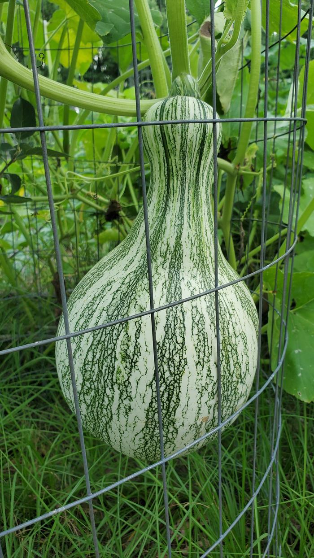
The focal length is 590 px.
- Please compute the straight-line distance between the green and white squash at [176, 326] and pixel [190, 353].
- Roughly 2.6 cm.
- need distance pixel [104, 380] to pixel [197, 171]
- Roughly 20.2 cm.
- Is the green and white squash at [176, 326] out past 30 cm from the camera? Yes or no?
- Yes.
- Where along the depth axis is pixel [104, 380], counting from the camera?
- Roughly 51.1 cm.
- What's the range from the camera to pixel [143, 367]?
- Roughly 50.0 cm.
